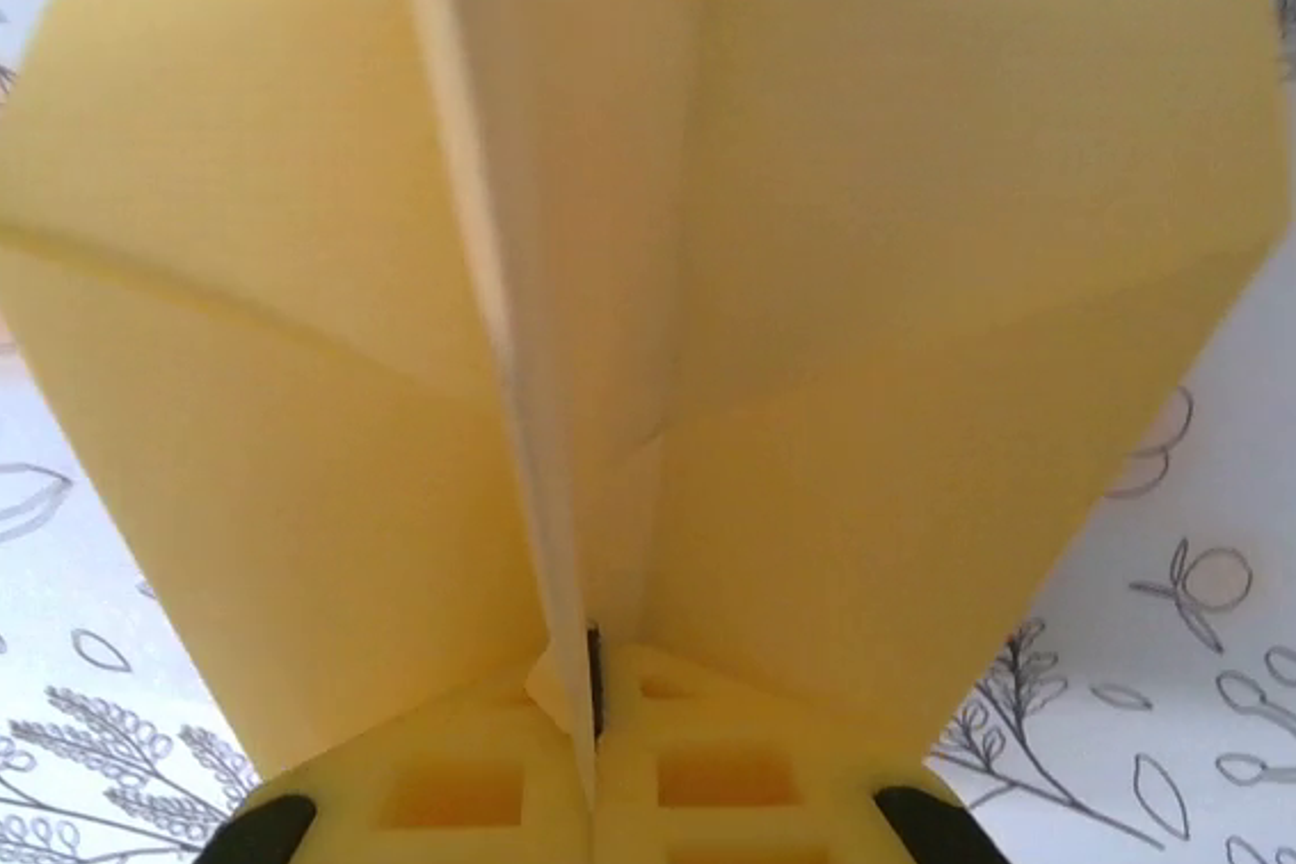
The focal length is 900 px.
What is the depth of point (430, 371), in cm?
9.1
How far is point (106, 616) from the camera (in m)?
0.099
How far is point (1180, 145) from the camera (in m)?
0.082
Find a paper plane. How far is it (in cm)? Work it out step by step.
Position in the image: (803, 213)
Endpoints: (24, 349), (1198, 349)
Apparent size = 1198 - 24 = 1174 px
Real size ≈ 12.0 cm
Distance from the camera = focal length * real size / apparent size = 900 * 12.0 / 1174 = 9.2 cm
